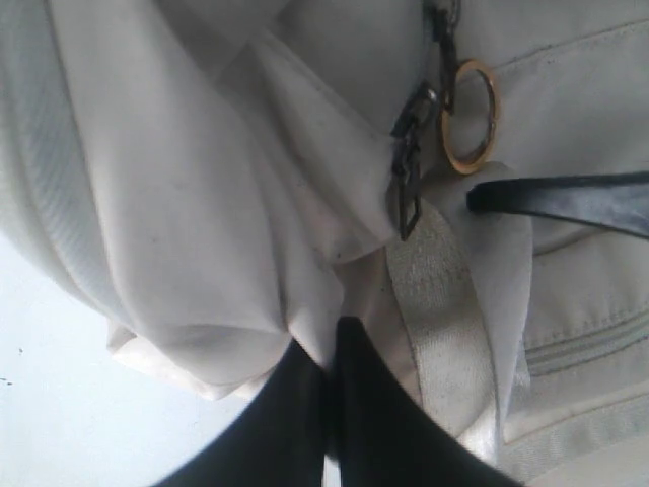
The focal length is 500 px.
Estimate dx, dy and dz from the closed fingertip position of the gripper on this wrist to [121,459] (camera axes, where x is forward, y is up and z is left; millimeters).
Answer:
(137, -89, 104)

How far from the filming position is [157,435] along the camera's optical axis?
259mm

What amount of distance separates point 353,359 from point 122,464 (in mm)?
218

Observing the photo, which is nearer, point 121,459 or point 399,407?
point 399,407

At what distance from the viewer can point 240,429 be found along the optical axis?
0.242ft

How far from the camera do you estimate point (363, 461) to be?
67mm

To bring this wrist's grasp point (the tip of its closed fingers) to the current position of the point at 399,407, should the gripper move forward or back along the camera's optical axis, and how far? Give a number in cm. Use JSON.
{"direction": "back", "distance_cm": 4.1}

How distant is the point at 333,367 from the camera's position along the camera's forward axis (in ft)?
0.311

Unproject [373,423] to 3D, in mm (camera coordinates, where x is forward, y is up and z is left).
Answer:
(74, -30, -8)

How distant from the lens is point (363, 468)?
6.6cm

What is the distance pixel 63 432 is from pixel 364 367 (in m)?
0.232

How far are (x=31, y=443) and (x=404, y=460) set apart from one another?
0.861 ft

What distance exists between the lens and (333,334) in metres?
0.105

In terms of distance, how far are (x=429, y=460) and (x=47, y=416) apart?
257mm

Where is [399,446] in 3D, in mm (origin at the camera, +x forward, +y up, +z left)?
(68, -31, -10)

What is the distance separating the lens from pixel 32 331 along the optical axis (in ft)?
0.851

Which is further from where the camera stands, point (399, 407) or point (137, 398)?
point (137, 398)

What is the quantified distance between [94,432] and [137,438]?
22 millimetres

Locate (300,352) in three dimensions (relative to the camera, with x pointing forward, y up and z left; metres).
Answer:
(0.097, -0.026, 0.004)

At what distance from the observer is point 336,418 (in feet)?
0.323

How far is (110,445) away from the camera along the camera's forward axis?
25.7 cm

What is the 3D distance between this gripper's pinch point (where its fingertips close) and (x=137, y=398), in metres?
0.181
